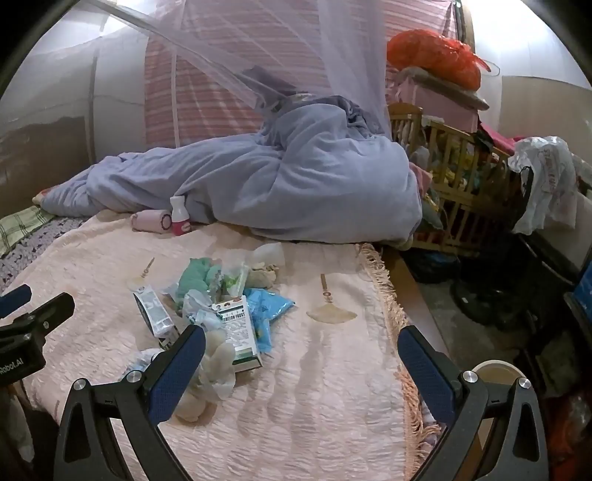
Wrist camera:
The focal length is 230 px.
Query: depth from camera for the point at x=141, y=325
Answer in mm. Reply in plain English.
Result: From the viewpoint of this photo, the point at x=141, y=325 is 302 mm away.
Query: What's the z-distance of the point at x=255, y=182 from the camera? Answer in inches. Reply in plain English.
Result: Measured from the camera, the point at x=255, y=182 is 17.0 in away.
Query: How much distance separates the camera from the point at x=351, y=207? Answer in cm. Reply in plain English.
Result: The estimated depth of the point at x=351, y=207 from the camera is 37.9 cm.
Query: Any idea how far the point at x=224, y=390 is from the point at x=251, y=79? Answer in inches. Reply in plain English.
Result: Going straight from the point at x=224, y=390 to the point at x=251, y=79 covers 24.4 in.
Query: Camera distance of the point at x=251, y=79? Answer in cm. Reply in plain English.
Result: From where the picture was taken, the point at x=251, y=79 is about 41.9 cm away.
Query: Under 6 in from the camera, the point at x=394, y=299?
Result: No
